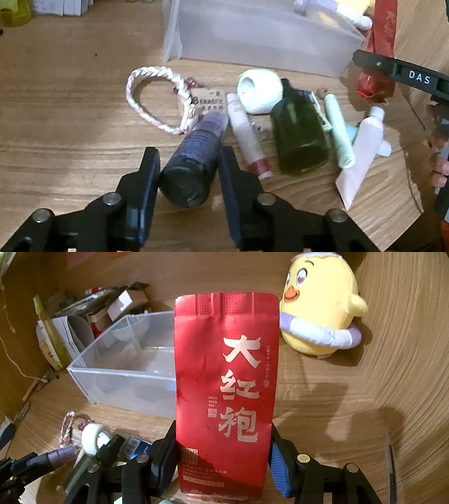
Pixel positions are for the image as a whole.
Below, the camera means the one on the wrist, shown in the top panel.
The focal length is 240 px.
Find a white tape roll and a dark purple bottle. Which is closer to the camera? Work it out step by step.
White tape roll: pixel (258, 89), depth ≈ 19.5 cm
Dark purple bottle: pixel (194, 157), depth ≈ 11.0 cm
Depths: 11.0 < 19.5
Closer to the camera: dark purple bottle
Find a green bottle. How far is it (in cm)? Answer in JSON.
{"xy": [299, 134], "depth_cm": 16.0}
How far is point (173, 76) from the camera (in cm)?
21.1
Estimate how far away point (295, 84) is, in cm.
26.3
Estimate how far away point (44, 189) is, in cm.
13.1
